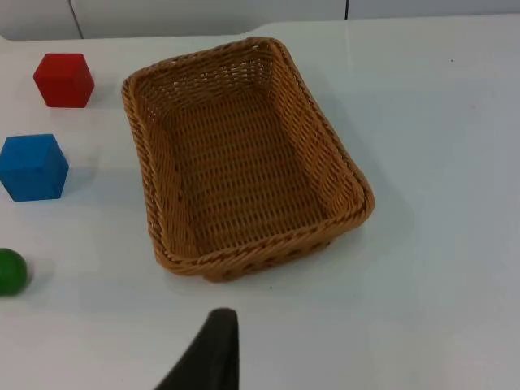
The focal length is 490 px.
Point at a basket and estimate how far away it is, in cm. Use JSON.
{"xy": [268, 244], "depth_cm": 40.3}
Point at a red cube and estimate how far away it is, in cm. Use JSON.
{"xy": [63, 80], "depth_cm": 59.3}
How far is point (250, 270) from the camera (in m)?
0.45
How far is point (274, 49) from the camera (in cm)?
57.2
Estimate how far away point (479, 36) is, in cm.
67.6
